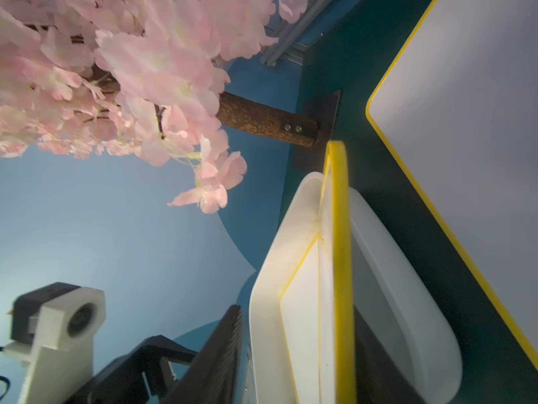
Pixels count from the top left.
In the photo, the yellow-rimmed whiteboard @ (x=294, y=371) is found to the right of the gripper.
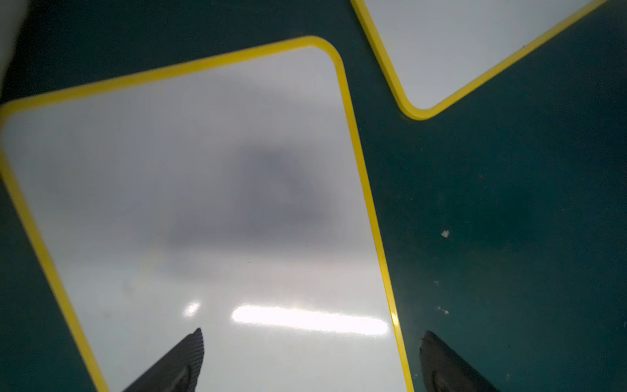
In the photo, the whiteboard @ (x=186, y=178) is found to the left of the gripper.
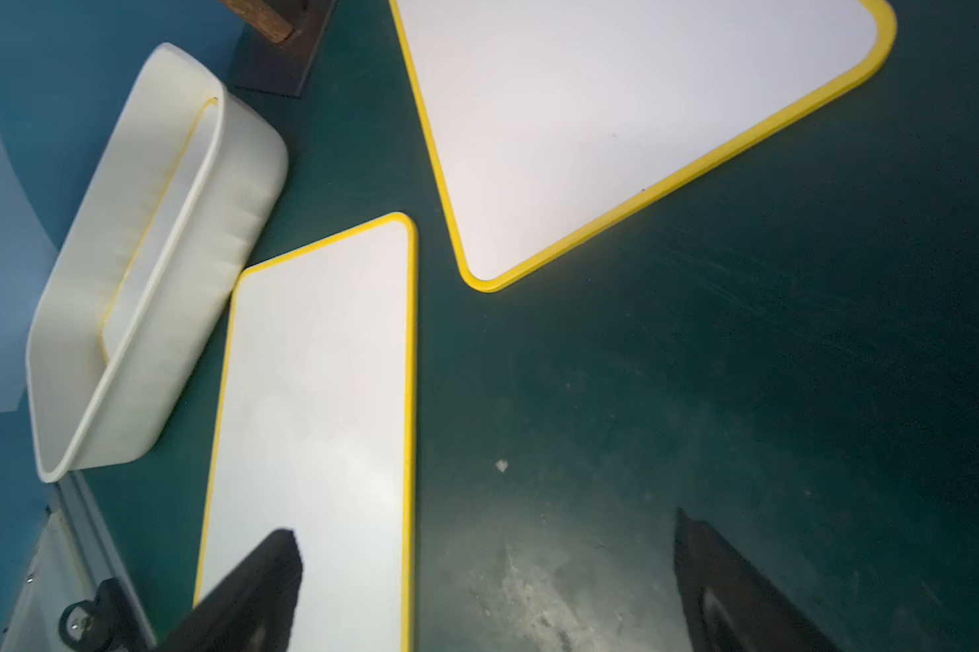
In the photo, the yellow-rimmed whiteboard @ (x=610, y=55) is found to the right of the gripper.
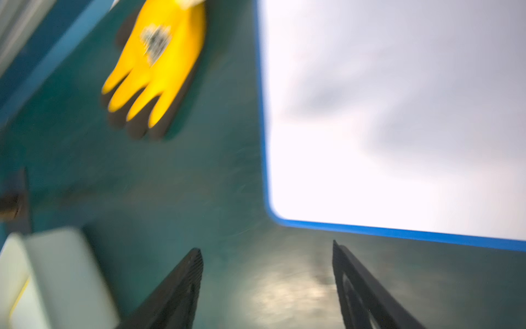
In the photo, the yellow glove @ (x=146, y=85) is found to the left of the gripper.
